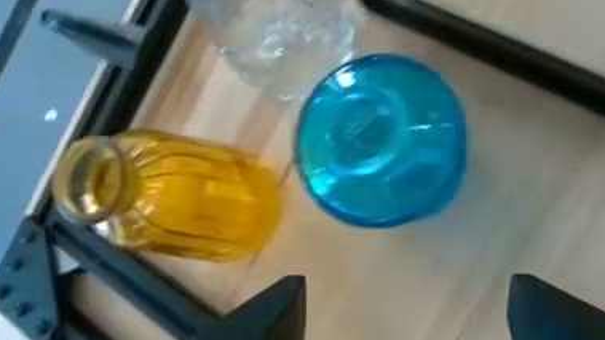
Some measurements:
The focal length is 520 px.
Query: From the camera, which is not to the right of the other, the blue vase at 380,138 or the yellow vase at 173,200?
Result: the yellow vase
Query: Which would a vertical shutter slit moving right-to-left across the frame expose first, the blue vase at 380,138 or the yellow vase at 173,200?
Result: the blue vase
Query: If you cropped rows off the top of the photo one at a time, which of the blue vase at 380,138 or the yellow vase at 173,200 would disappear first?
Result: the blue vase
